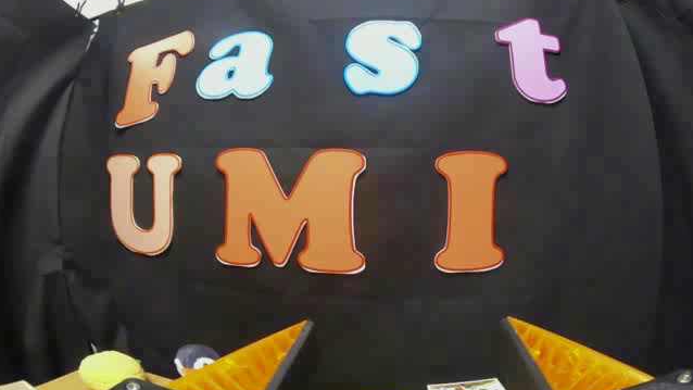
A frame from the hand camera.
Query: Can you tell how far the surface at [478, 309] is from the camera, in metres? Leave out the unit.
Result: 0.705
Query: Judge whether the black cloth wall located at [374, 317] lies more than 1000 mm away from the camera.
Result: Nope.
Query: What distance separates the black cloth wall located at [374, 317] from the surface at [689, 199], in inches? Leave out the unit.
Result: 33.7
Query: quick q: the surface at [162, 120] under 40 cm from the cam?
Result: Nope.
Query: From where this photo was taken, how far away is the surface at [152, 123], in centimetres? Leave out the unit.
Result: 90.4
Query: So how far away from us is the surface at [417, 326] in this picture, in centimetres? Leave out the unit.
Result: 72.2
